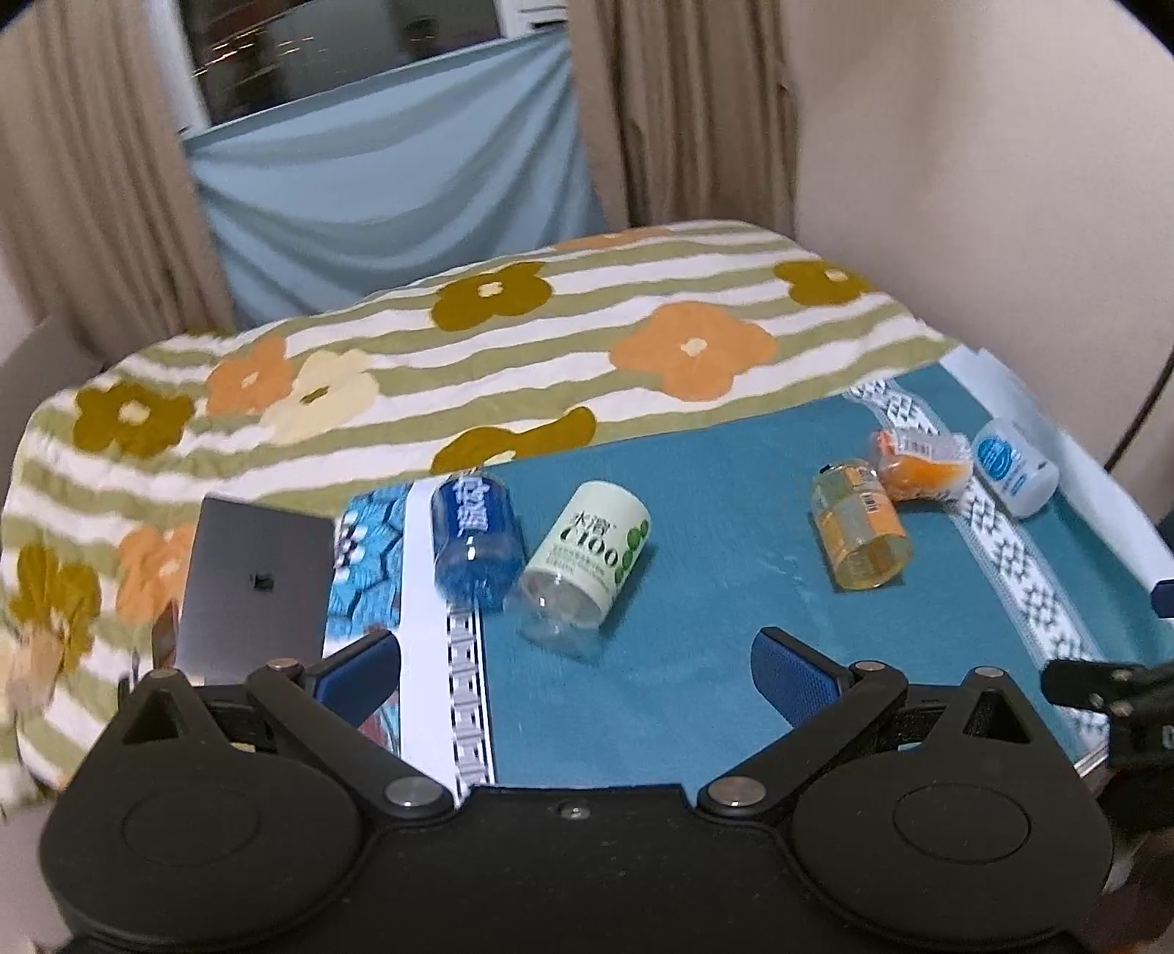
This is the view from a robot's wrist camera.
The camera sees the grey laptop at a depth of 63 cm.
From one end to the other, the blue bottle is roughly 10 cm.
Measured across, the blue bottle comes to 6 cm.
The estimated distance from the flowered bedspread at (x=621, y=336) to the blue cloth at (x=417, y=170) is 86 cm.
